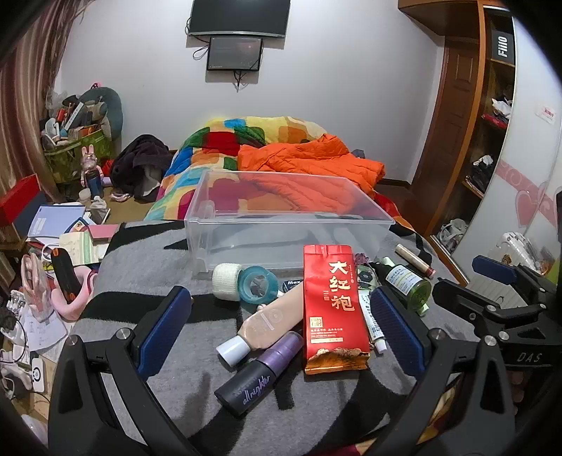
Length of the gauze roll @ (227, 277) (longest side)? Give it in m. Estimated 0.037m.
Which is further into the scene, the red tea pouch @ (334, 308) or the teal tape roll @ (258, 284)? I think the teal tape roll.
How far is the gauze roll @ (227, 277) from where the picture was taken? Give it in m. About 0.200m from the camera.
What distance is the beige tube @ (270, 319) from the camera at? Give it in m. Depth: 0.181m.
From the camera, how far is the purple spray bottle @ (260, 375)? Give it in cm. Close to 12.9cm.
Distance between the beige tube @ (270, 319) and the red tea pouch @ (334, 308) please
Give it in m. About 0.058m apart.
